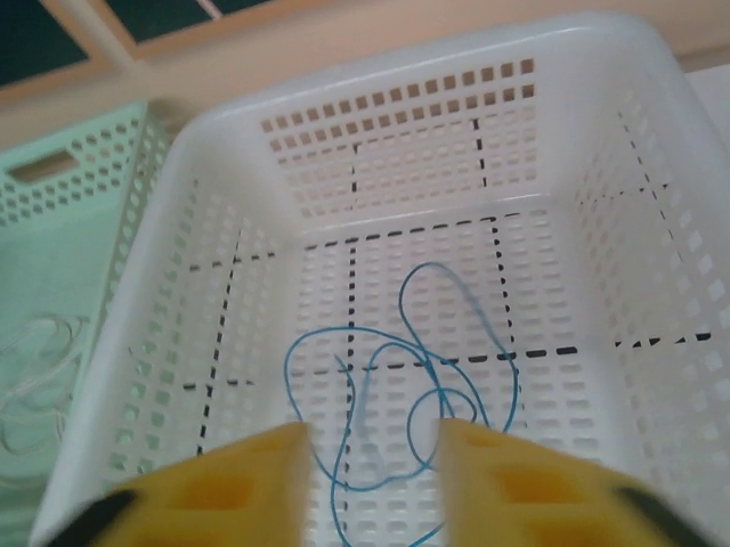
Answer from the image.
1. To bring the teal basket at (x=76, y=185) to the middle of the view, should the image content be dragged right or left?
Right
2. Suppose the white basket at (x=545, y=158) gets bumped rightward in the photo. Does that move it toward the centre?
No
